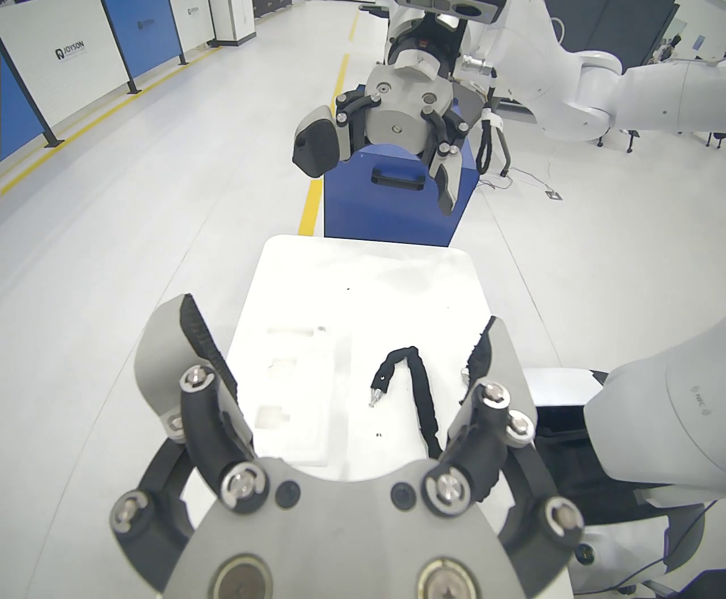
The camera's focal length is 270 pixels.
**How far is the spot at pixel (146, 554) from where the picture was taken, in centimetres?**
approx. 5.4 cm

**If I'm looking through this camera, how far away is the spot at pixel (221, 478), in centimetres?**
approx. 6.3 cm

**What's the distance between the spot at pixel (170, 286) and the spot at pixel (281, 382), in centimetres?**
approx. 122.8 cm

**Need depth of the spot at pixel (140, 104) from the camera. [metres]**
approx. 2.898 m

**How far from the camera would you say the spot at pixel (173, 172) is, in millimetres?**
approx. 2049 mm

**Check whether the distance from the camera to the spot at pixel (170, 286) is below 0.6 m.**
no

